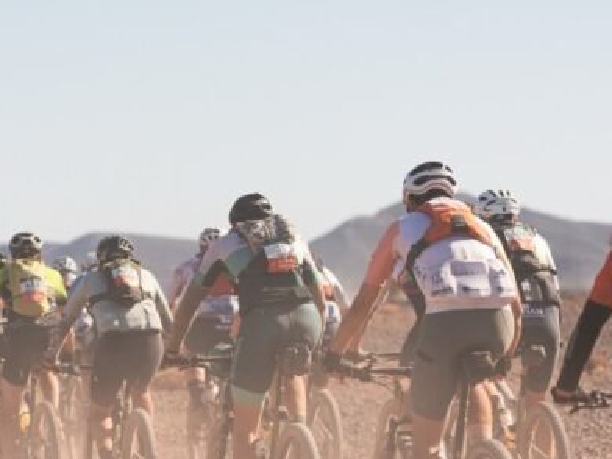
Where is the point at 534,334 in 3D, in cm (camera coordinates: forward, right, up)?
(1307, 160, -74)

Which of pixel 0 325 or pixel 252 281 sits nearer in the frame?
pixel 252 281

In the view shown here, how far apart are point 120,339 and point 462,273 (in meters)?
4.96

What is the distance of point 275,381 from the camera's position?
11.8 m

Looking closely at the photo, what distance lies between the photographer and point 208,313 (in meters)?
17.2

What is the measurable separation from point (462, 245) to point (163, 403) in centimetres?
2111

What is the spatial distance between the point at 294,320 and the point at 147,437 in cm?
259

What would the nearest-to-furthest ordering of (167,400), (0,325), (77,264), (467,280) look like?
(467,280)
(0,325)
(77,264)
(167,400)

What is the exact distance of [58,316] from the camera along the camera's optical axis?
53.7ft

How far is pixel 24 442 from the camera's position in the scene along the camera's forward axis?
16433 millimetres

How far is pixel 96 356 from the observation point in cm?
1402

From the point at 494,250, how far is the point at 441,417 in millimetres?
915

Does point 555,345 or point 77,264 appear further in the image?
point 77,264

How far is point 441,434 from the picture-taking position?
380 inches

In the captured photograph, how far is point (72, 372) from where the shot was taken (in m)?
15.5

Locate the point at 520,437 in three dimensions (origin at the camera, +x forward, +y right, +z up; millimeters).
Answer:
(12990, 1498, -1458)

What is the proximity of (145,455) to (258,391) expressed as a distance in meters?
2.46

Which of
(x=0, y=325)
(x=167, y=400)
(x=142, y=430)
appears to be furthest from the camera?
(x=167, y=400)

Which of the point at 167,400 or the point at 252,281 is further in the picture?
the point at 167,400

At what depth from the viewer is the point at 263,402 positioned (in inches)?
462

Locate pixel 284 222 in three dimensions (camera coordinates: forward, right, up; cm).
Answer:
(1190, -14, 4)

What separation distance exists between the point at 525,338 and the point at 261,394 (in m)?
2.30

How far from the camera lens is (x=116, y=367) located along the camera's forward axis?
45.8 feet
